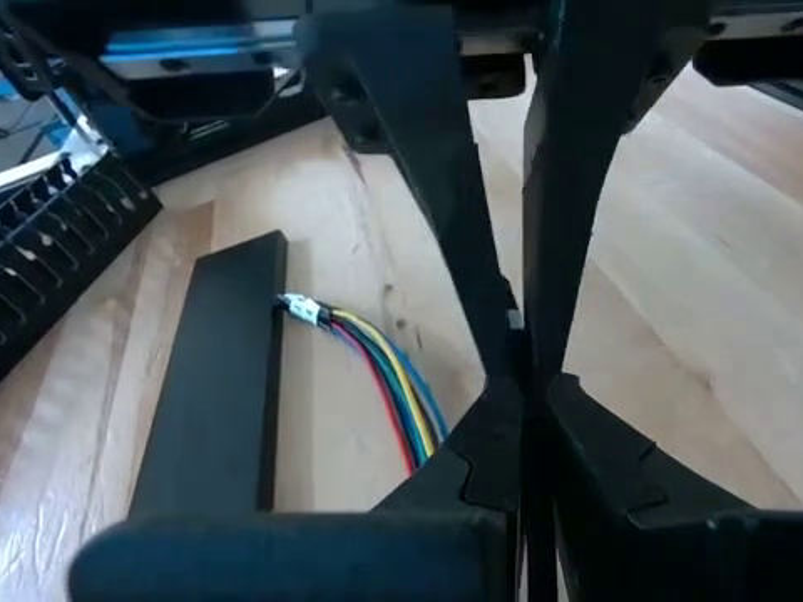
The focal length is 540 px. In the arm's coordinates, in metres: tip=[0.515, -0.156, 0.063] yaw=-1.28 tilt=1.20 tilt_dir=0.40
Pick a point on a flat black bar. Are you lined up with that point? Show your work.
Flat black bar: pixel (218, 393)
Where the gripper would land if lowered straight down: (579, 545)
Error right in the image ≈ -0.136 m
Error up in the image ≈ 0.070 m
Image right, in the arm's axes = (cos(yaw), sin(yaw)) = (cos(-1.28), sin(-1.28)) = (0.287, -0.958)
Image up, in the arm's axes = (-sin(yaw), cos(yaw)) = (0.958, 0.287)
Move = error right × image right + error up × image up = -0.136 × (0.287, -0.958) + 0.070 × (0.958, 0.287) = (0.028, 0.150) m
New position = tip + move = (0.515, -0.156) + (0.028, 0.150) = (0.543, -0.006) m
Distance to move = √(0.028² + 0.150²) = 0.153 m
Lined up (within 0.02 m)? 0.153 ≥ 0.02, so no
